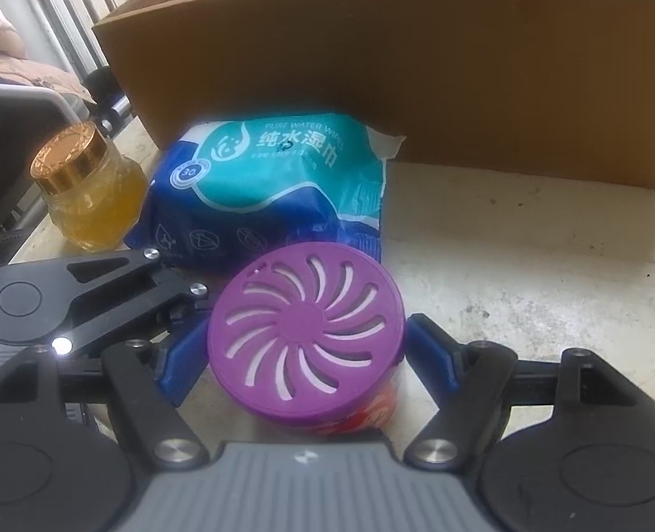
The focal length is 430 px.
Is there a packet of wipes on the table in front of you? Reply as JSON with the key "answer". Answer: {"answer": "yes"}
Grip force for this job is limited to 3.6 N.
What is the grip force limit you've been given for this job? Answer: The grip force limit is 3.6 N.
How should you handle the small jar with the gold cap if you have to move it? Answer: Gently, keeping it upright.
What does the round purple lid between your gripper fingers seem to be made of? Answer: It seems to be made of plastic.
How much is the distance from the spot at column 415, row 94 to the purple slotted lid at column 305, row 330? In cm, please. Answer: 16.9 centimeters
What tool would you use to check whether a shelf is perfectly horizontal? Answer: A spirit level.
